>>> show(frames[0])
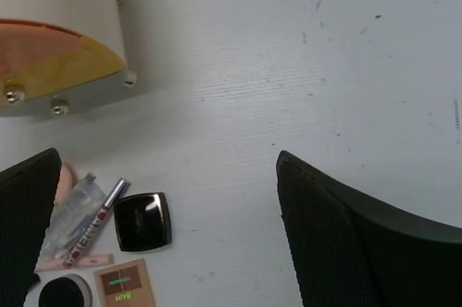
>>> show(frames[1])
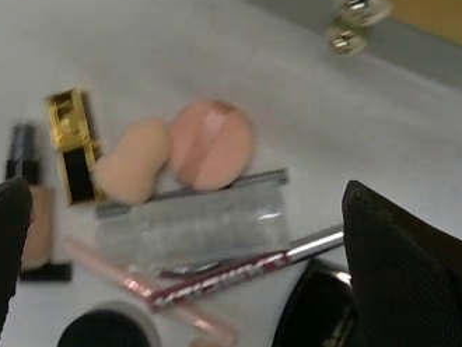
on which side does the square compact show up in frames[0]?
Left.
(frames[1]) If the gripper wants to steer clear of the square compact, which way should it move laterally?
Left.
